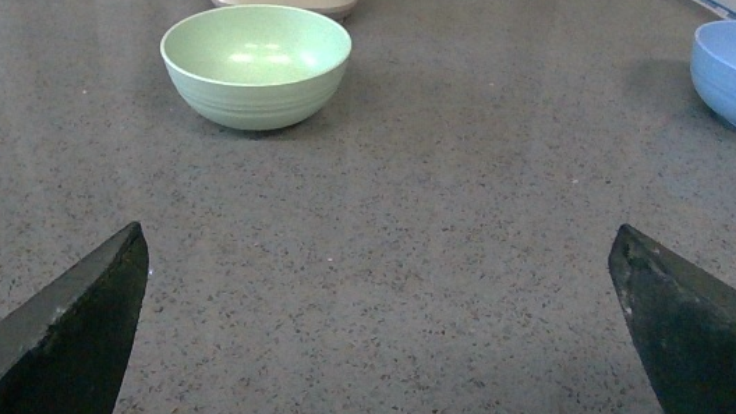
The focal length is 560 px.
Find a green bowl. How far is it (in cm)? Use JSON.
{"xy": [253, 66], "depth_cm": 45.9}
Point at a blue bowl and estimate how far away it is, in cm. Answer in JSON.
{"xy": [729, 69], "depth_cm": 40.4}
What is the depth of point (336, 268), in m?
0.30
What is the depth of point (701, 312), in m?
0.08
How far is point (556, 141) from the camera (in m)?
0.41
